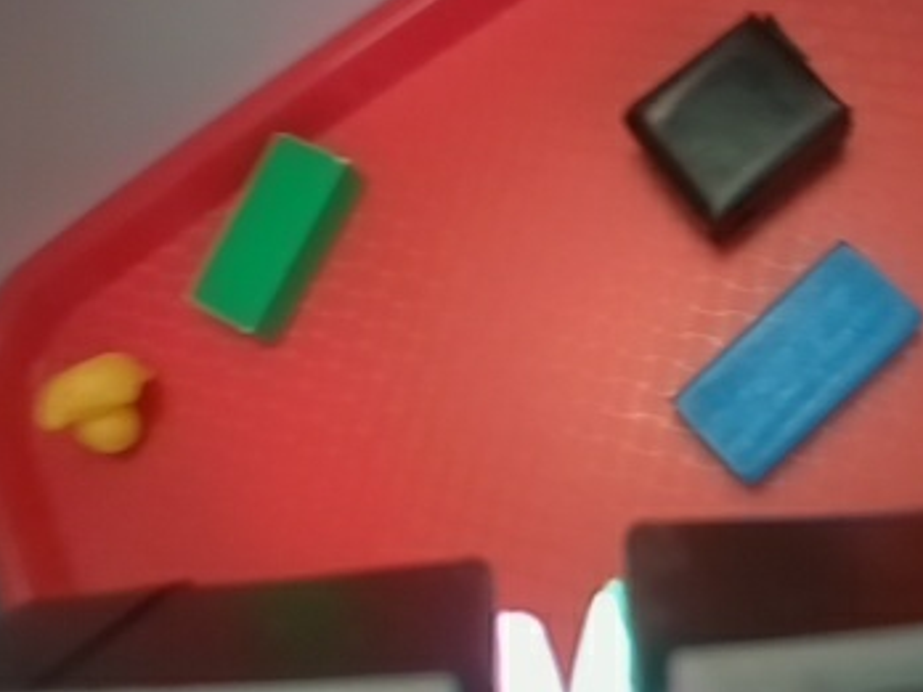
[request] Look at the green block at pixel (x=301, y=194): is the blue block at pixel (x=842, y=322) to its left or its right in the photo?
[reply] right
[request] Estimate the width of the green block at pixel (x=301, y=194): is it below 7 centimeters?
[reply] yes
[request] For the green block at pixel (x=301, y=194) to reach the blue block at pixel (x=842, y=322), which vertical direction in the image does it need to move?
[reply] down
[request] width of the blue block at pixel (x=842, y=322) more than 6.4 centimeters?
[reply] no
